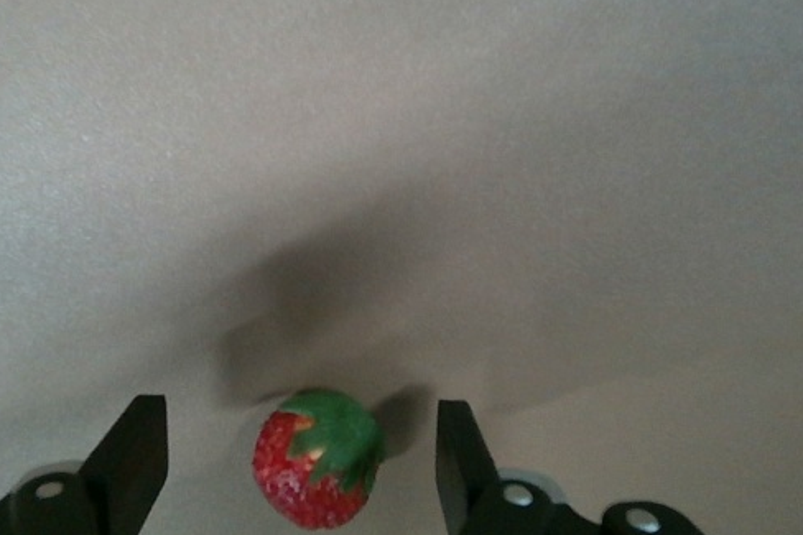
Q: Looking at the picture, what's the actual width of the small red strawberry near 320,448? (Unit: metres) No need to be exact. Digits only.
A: 0.03
